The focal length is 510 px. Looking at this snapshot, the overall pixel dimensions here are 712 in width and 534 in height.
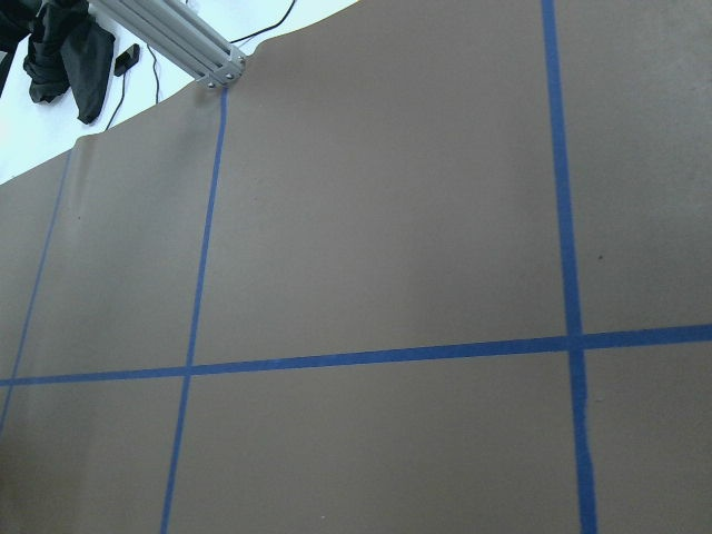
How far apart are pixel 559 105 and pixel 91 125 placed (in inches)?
34.32

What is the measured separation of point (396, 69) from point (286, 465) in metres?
0.38

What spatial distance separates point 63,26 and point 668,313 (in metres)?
1.15

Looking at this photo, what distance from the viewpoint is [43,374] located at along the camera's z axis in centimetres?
66.9

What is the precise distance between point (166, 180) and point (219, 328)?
0.791 feet

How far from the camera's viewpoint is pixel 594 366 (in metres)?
0.33

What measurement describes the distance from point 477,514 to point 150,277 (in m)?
0.45

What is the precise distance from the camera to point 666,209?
1.104 feet

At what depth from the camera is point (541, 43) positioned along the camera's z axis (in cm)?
42.5

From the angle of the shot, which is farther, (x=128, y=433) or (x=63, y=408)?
(x=63, y=408)

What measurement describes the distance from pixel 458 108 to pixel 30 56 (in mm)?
1048

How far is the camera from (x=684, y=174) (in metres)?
0.34

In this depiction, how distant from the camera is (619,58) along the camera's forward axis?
15.18 inches

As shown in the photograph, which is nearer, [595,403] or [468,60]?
[595,403]

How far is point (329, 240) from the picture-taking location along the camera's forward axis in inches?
18.94

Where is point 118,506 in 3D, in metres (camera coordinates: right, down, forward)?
(-0.243, 0.246, 0.522)

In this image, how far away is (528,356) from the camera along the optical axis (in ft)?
1.16

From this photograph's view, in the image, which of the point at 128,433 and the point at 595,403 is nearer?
the point at 595,403

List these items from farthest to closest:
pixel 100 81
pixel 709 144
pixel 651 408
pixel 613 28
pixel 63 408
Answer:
pixel 100 81 → pixel 63 408 → pixel 613 28 → pixel 709 144 → pixel 651 408

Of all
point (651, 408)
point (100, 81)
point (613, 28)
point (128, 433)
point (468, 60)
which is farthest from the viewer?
point (100, 81)

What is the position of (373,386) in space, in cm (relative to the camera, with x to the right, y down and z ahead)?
(1.4, 9.7, 41.1)

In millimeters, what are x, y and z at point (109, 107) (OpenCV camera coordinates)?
(-452, -289, 938)

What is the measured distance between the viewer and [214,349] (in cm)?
51.8
